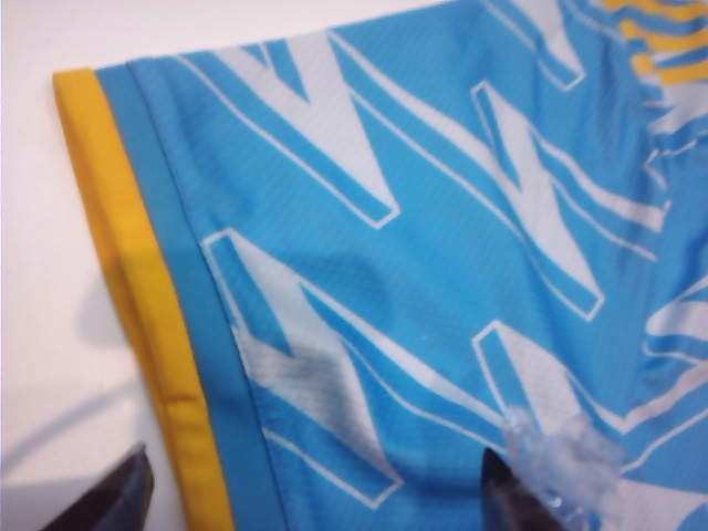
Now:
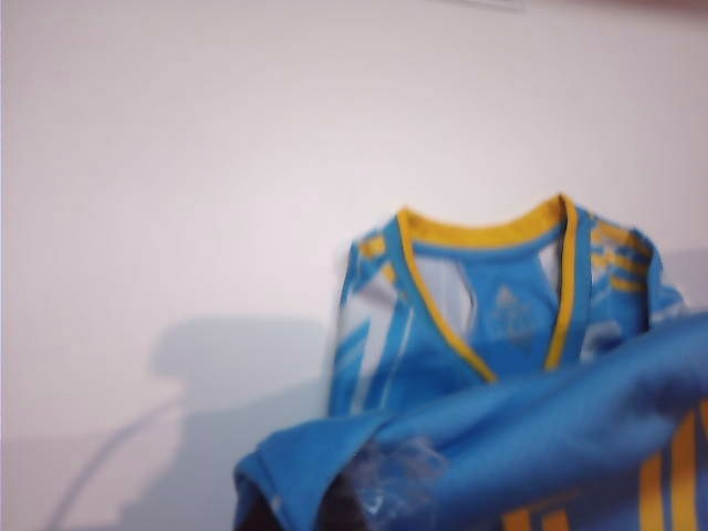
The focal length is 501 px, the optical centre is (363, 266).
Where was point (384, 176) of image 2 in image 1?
out of view
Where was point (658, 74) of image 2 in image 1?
out of view
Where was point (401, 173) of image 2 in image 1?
out of view
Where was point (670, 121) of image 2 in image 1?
out of view
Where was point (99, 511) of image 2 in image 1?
out of view
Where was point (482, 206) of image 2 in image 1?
out of view
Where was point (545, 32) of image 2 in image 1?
out of view
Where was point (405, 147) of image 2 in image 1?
out of view
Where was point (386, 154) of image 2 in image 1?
out of view
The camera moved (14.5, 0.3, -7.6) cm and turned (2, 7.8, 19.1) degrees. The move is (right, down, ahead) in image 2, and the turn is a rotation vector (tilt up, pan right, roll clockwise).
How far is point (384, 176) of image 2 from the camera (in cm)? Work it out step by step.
Match in image 1: out of view, so can't triangulate
Depth by eye ≈ 34.5 cm
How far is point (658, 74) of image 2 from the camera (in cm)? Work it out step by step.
Match in image 1: out of view, so can't triangulate
Depth by eye ≈ 52.8 cm
